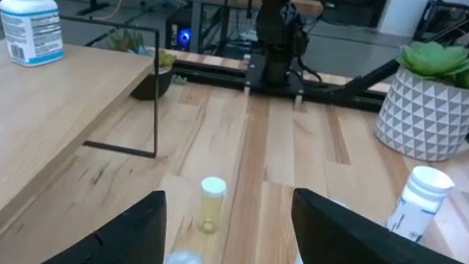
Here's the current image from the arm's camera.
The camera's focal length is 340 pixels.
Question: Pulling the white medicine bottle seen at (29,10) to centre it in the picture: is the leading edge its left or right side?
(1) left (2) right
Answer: 2

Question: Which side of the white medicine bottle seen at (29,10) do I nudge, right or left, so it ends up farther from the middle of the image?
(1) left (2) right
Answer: 2

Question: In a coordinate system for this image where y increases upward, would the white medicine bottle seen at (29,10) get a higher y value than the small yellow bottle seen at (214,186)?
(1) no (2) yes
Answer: 2

